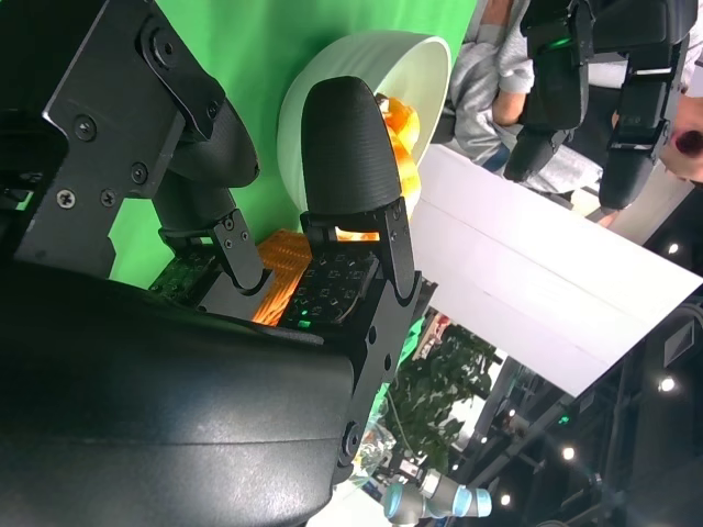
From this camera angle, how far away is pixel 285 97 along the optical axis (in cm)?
36.2

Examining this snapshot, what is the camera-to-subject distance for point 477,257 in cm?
253.2

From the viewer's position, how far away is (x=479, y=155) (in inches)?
40.78

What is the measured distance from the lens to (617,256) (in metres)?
2.10

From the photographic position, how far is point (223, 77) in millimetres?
297

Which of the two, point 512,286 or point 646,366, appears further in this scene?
point 646,366

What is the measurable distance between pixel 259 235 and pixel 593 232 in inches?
83.36

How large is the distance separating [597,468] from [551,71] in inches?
187.65

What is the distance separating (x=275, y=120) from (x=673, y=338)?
4.68 m

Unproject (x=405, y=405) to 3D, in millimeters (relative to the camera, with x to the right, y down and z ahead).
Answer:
(448, 1331, 3952)

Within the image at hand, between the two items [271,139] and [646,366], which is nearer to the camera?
[271,139]

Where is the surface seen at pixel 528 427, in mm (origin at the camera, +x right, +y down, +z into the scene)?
(1931, 1864, 4771)

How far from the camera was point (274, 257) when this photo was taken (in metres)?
0.43

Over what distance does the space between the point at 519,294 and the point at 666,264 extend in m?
0.73

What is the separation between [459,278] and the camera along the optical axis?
2650 mm

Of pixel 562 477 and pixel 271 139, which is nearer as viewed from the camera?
pixel 271 139

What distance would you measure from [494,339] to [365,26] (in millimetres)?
2548

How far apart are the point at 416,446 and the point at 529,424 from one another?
1664 mm

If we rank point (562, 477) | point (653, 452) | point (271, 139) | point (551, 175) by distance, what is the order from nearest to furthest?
point (271, 139), point (551, 175), point (653, 452), point (562, 477)

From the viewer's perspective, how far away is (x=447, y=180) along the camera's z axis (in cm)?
243.3

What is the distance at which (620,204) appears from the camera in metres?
0.33

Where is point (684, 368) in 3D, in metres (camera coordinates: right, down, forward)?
(2.762, 0.895, 3.557)

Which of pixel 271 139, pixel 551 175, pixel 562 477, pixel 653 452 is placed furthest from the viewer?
pixel 562 477
